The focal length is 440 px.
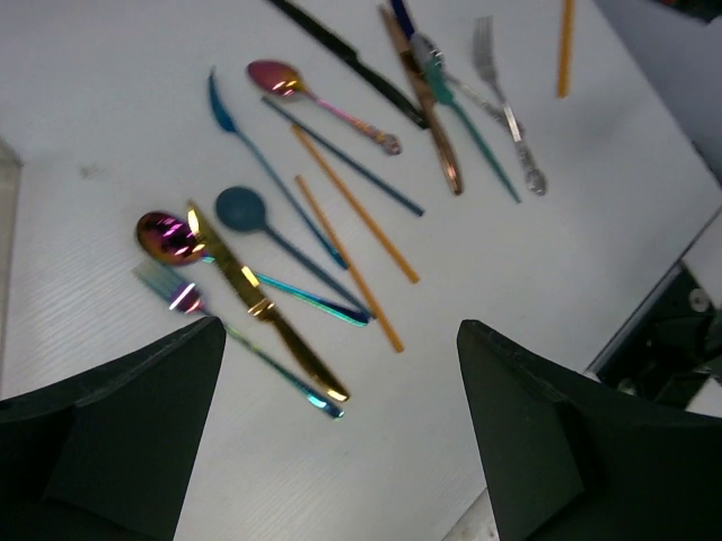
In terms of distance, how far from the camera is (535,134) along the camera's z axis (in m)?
0.496

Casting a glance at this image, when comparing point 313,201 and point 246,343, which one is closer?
point 246,343

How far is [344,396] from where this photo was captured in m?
0.384

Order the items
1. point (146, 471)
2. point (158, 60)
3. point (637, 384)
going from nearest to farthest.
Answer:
point (146, 471)
point (158, 60)
point (637, 384)

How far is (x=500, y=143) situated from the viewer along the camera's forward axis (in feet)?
1.570

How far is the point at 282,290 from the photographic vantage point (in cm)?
38.2

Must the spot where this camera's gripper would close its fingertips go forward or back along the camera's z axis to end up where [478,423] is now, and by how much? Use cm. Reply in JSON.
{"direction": "back", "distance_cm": 2.3}

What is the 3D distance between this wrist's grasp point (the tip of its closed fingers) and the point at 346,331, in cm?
24.7

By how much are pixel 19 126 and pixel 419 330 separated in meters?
0.370

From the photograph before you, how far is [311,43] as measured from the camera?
0.427m

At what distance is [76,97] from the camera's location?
1.165 ft

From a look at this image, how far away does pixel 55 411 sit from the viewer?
0.232 feet

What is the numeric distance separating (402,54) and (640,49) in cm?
38.0

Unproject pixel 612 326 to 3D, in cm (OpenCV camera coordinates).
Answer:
(28.5, 5.4, 48.8)

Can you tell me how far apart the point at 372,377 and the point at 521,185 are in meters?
0.265

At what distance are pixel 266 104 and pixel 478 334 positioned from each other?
0.348 metres

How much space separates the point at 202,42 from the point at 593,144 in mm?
444

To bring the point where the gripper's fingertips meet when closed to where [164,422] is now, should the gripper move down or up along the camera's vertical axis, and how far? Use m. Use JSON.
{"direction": "down", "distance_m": 0.018}

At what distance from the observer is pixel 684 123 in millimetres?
612

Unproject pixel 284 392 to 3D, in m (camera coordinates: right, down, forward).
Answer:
(-0.060, 0.097, 0.370)

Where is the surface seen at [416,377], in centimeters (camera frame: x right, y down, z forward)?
(5.6, 9.2, 40.8)

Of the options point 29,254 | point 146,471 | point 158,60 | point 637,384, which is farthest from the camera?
point 637,384

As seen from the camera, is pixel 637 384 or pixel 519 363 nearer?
pixel 519 363

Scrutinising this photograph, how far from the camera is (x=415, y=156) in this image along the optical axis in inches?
17.48

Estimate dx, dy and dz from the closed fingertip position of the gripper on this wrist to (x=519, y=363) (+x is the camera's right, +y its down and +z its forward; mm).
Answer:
(43, 3, -49)

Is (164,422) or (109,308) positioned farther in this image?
(109,308)

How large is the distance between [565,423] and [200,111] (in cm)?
39.4
